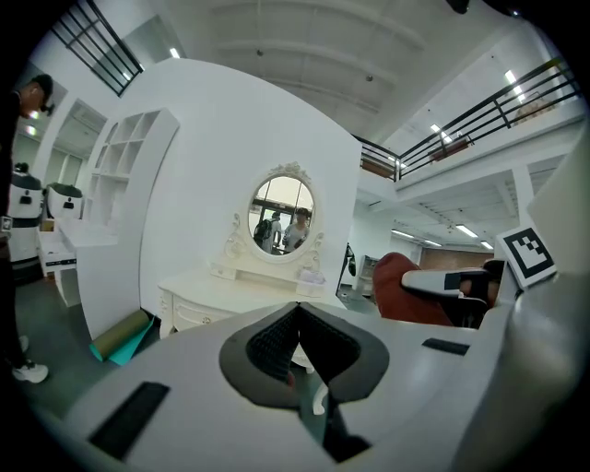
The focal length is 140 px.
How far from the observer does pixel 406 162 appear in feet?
8.895

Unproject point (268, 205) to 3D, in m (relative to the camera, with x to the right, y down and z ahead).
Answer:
(-0.189, -0.197, 0.920)

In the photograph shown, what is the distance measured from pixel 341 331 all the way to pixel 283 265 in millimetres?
848

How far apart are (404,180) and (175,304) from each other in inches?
147.80

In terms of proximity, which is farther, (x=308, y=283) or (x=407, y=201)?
(x=407, y=201)

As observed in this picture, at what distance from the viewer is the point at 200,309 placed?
0.450m

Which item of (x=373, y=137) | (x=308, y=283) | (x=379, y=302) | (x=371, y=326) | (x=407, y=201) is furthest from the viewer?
(x=373, y=137)

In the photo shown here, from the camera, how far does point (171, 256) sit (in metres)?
0.832

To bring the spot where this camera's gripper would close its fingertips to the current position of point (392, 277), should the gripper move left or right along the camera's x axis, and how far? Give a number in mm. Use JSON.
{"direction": "right", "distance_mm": 124}

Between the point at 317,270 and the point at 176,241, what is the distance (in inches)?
40.94

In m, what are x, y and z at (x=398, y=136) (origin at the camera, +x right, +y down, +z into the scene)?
(3.010, -2.877, 3.066)

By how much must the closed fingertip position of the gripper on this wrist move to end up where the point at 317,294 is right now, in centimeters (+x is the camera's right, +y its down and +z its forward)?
(11.8, 31.3, 68.8)

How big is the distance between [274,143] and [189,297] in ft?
3.465

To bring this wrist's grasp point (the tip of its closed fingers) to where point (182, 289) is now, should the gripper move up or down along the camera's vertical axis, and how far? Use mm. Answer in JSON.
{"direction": "down", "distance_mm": 193}

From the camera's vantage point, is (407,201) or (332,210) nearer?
(332,210)

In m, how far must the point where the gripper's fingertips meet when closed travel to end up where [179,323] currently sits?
0.702

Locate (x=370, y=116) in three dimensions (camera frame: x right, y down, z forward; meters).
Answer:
(2.192, -3.519, 3.138)

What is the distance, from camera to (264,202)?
91.4cm

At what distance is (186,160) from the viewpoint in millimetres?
850

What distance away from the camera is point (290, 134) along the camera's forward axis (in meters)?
0.917

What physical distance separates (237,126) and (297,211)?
835 mm

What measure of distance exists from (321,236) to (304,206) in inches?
9.10

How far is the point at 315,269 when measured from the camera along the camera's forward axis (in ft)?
2.941

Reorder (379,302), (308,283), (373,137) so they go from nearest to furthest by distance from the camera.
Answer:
(379,302), (308,283), (373,137)

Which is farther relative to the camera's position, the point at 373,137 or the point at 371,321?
the point at 373,137

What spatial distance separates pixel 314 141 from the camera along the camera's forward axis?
36.99 inches

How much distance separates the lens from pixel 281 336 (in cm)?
7.8
